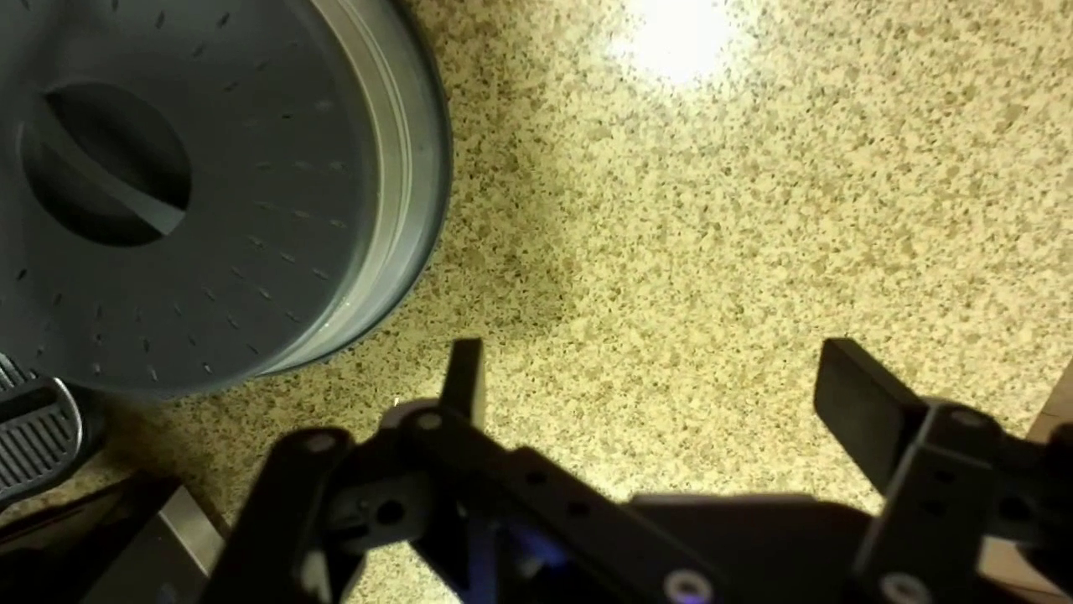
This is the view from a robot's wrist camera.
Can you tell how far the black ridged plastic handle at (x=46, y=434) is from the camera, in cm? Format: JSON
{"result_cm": 31}
